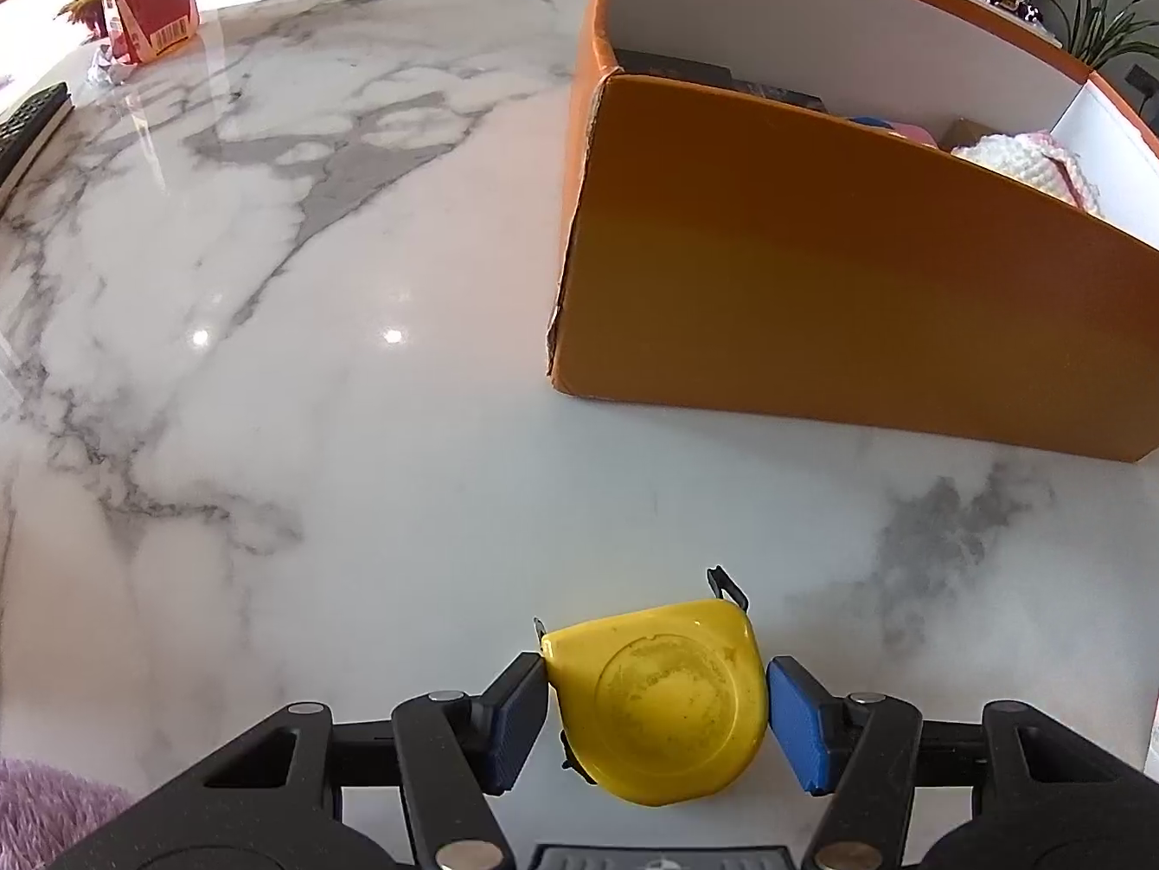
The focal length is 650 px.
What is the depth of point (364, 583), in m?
0.170
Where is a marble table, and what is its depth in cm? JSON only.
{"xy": [271, 369], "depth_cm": 19.0}
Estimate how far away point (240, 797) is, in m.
0.061
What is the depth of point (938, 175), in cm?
12.6
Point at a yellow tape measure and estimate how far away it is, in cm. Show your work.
Pixel: (659, 707)
Edge pixels: (643, 609), (677, 802)
Span in pixels = sqrt((677 - 643)^2 + (802 - 609)^2) = 196 px
Actual span ≈ 4.6 cm
Distance = focal length * actual span / span in pixels = 650 * 4.6 / 196 = 15.3 cm
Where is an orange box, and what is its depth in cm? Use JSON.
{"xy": [875, 284], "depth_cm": 16.2}
